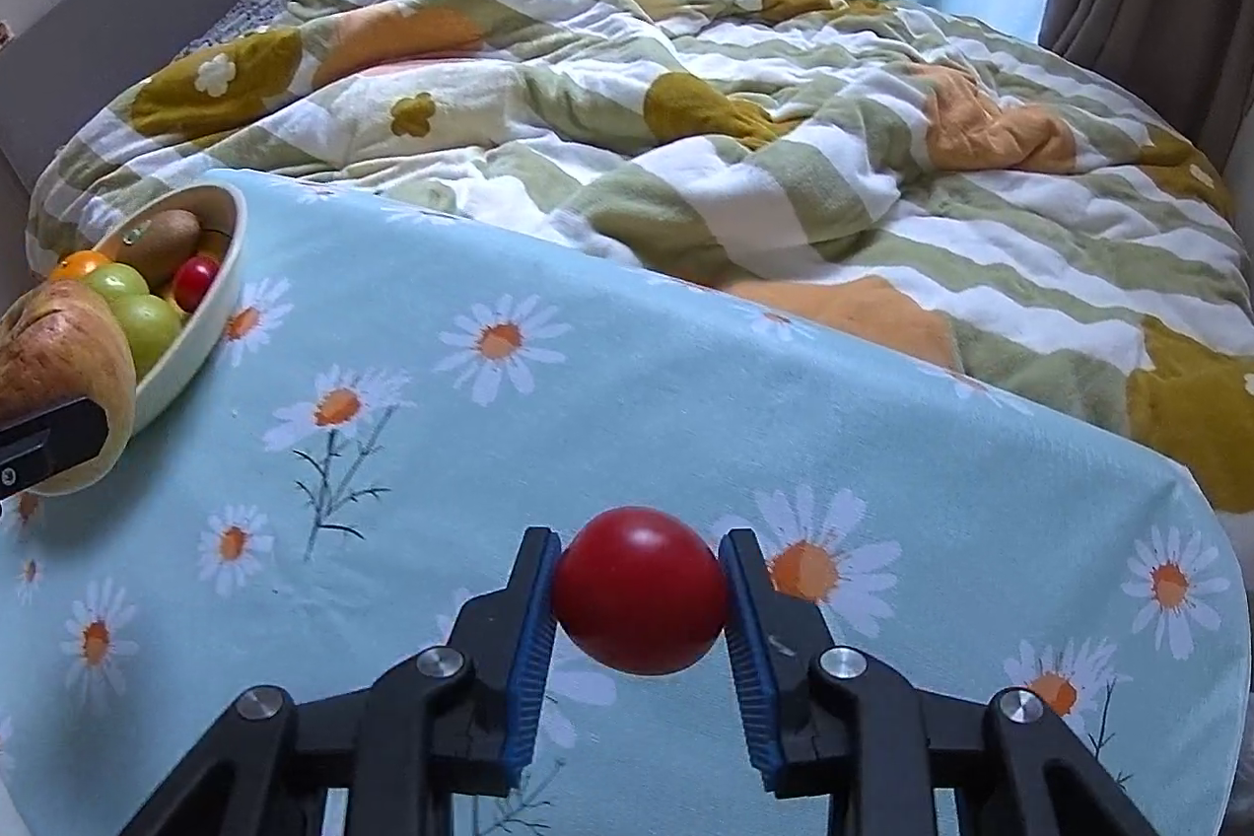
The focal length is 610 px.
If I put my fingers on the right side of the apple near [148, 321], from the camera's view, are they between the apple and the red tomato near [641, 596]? yes
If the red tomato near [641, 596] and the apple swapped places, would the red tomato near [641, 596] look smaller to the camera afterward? yes
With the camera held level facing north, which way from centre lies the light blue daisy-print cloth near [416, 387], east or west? west
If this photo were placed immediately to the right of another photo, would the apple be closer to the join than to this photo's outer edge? yes
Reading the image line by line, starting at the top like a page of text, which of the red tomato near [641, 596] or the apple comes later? the red tomato
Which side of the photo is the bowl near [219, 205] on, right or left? left
